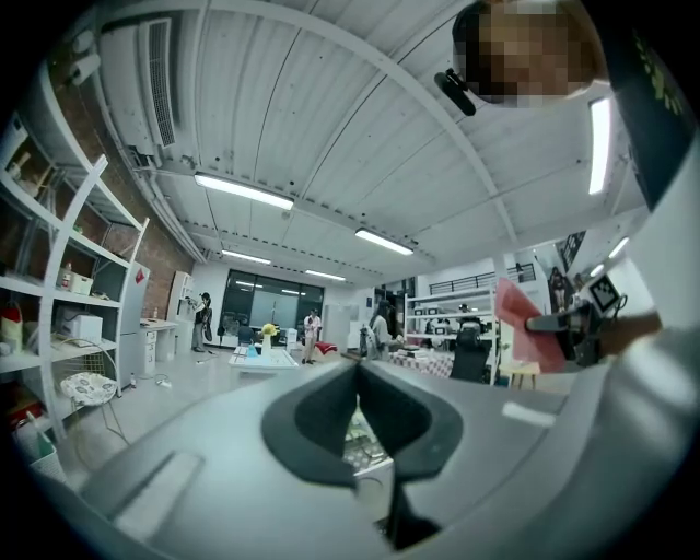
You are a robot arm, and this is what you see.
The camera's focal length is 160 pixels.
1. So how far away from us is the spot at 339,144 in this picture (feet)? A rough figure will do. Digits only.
5
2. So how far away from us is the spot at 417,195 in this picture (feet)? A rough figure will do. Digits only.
7
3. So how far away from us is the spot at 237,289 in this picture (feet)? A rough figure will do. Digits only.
14
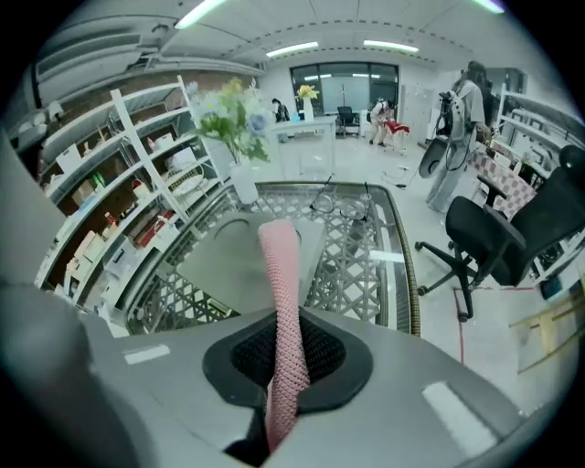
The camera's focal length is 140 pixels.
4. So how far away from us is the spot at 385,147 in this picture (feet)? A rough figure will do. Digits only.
9
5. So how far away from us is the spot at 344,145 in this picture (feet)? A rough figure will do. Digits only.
10
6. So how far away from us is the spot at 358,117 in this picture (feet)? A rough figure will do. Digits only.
11
